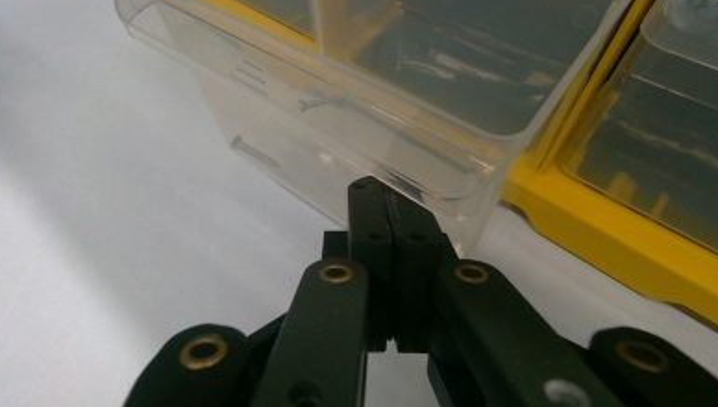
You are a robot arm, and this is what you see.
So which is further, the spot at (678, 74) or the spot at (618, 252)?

the spot at (618, 252)

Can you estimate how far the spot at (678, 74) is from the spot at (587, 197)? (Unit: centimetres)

5.5cm

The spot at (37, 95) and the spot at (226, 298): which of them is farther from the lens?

the spot at (37, 95)

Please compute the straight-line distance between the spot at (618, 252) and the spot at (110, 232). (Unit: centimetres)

21.6cm

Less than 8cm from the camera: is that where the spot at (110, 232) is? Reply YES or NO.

NO

